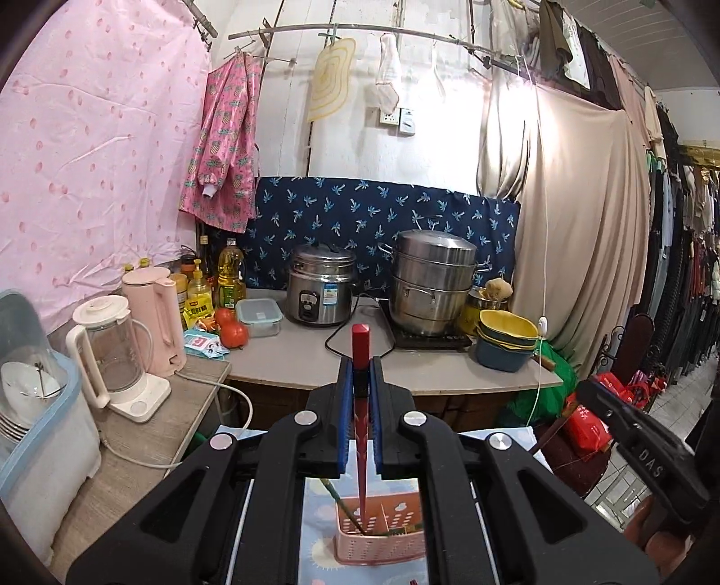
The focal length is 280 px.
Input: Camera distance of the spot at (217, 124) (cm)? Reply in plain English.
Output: The camera sees the spot at (217, 124) at a depth of 78.9 centimetres.
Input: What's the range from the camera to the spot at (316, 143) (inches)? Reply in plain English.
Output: The spot at (316, 143) has a depth from the camera of 43.8 inches.
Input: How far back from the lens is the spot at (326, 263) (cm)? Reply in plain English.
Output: The spot at (326, 263) appears at a camera distance of 90.8 centimetres.
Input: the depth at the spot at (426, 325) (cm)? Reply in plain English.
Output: The distance between the lens and the spot at (426, 325) is 89.0 centimetres.
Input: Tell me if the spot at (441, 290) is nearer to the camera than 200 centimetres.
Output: Yes.
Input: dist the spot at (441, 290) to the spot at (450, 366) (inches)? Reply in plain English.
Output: The distance of the spot at (441, 290) from the spot at (450, 366) is about 9.6 inches.
